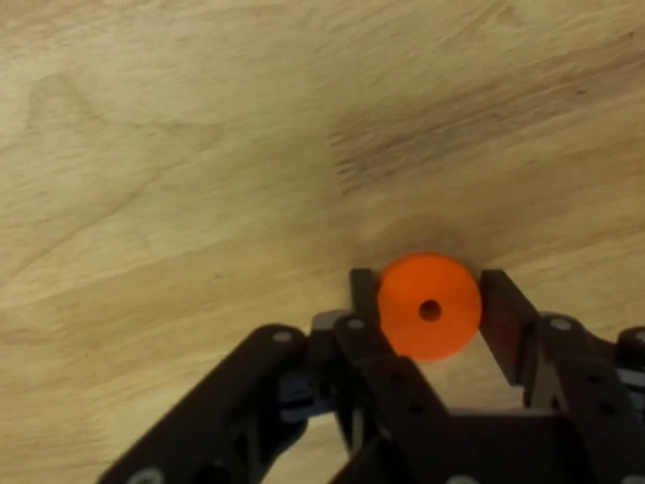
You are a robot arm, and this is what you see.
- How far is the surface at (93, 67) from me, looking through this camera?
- about 16.8 cm
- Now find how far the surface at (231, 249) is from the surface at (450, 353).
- about 8.2 cm
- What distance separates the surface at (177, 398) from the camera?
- about 18.2 cm
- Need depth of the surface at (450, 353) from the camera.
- about 15.9 cm
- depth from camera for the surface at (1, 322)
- about 17.9 cm
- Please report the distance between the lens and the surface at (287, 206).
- about 17.2 cm
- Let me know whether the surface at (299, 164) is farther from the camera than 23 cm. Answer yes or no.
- no
